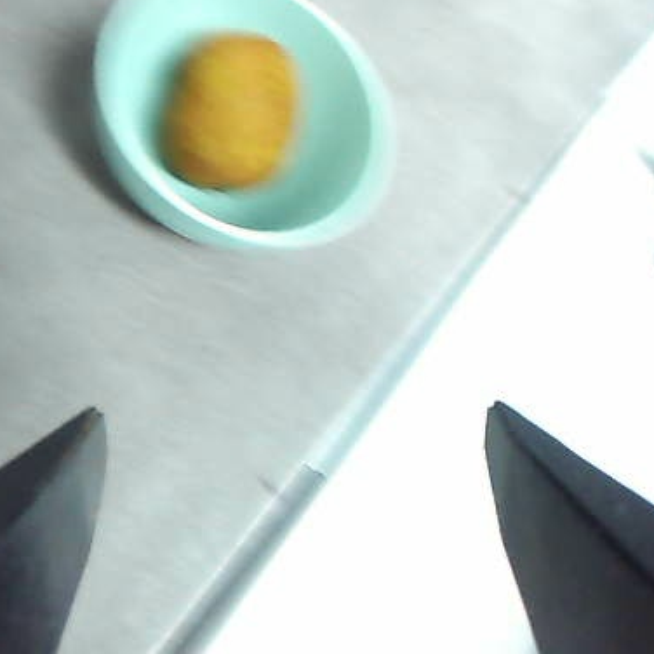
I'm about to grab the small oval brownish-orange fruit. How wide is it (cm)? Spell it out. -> Five centimetres
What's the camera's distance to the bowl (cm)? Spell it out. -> Thirty-four centimetres
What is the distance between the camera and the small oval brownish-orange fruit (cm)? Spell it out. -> Thirty-two centimetres
